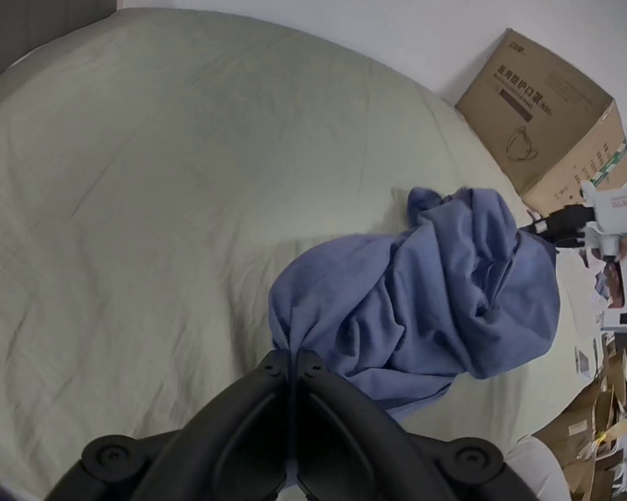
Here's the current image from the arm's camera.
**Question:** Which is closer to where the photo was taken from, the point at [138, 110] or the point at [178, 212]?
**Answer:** the point at [178, 212]

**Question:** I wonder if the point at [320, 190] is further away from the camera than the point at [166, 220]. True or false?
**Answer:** true

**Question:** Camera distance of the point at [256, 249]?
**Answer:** 205 millimetres

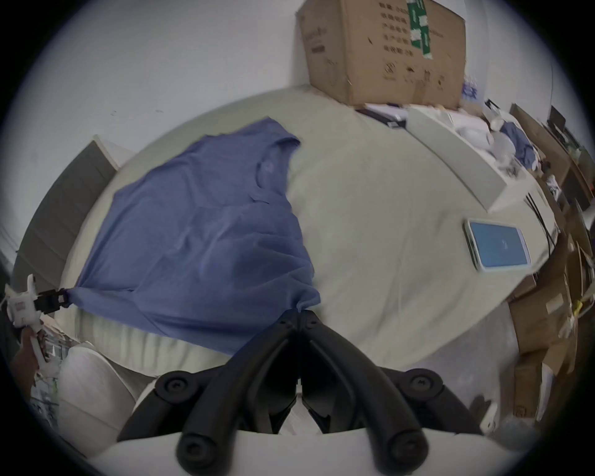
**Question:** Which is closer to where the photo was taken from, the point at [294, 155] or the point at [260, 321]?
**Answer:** the point at [260, 321]

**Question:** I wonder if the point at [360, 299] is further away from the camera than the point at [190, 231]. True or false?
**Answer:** false

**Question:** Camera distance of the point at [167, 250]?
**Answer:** 213 millimetres

